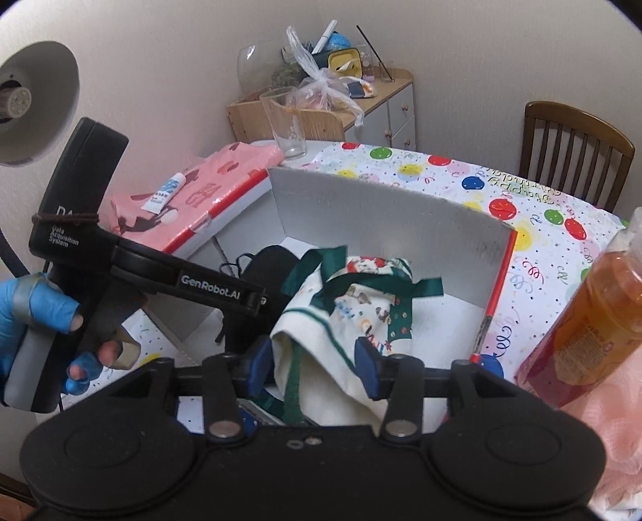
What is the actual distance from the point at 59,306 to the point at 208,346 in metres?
0.201

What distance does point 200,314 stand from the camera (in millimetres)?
326

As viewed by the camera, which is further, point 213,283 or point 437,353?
point 437,353

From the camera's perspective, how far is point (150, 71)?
49.6 cm

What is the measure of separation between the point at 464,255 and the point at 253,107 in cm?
64.5

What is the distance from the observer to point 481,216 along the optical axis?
215 mm

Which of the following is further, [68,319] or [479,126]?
[479,126]

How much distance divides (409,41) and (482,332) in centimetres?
111.3

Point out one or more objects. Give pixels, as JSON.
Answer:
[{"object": "white cloth bag", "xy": [353, 321]}]

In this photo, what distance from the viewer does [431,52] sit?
0.793 metres

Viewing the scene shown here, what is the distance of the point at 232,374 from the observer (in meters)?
0.085

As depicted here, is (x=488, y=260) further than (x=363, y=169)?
No

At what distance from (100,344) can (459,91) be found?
1.199m

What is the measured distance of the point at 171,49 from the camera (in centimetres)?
50.7

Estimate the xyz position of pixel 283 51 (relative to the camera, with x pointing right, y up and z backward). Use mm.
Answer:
(-90, 635, -677)

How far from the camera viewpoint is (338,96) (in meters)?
0.635

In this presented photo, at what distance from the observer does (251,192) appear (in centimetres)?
33.0

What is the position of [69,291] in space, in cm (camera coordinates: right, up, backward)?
(-14.1, -1.0, -12.8)
